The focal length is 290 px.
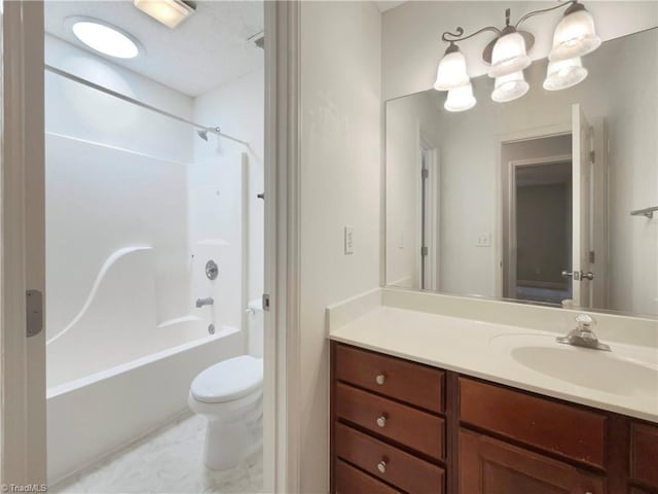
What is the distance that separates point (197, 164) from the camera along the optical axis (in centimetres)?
249

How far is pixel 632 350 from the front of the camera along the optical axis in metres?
1.03

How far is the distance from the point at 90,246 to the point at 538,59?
9.27 ft

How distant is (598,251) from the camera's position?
3.83 feet

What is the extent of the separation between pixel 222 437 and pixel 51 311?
143 centimetres

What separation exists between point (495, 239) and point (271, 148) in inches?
44.3

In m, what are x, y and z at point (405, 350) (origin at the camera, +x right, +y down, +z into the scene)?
(0.27, 0.37, 1.02)

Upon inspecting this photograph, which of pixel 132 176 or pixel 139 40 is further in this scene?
pixel 132 176

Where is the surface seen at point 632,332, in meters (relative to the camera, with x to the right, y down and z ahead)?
(1.14, 0.32, 1.07)

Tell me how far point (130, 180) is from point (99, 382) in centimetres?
145

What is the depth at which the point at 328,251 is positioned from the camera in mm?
1185

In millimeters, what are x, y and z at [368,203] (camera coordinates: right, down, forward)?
(208, -230, 1505)

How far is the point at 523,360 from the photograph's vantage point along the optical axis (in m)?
1.05

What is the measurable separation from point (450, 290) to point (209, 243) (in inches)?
74.7

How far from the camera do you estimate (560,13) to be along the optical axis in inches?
46.3

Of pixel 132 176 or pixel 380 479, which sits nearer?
pixel 380 479

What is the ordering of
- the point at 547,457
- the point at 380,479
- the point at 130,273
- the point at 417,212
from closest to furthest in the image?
the point at 547,457 → the point at 380,479 → the point at 417,212 → the point at 130,273

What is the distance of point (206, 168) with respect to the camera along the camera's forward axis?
2.42m

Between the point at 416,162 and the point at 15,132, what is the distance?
1.54 meters

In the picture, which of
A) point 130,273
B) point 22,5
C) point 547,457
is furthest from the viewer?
point 130,273

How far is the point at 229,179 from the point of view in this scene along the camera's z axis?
2244 millimetres

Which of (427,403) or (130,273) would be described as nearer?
(427,403)

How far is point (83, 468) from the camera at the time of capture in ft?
4.67
